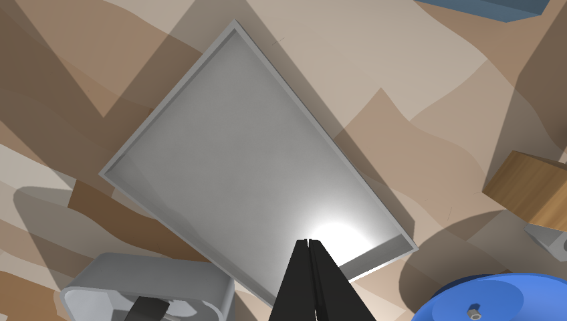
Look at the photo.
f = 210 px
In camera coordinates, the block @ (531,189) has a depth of 13.9 cm.
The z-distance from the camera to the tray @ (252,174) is 17.3 cm.
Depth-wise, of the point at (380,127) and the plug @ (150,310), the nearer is the point at (380,127).
